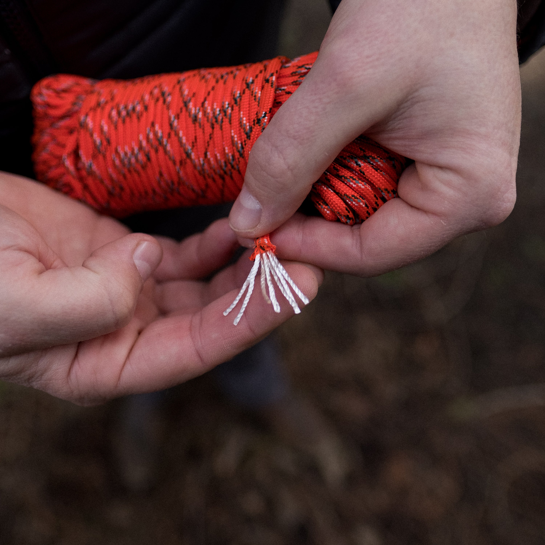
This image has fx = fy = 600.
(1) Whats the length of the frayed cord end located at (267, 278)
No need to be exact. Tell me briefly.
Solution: It's 3 cm long.
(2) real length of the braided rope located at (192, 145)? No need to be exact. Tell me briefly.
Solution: 14 cm end to end.
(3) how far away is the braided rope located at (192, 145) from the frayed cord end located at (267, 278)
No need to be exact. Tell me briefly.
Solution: Estimated: 6 cm.
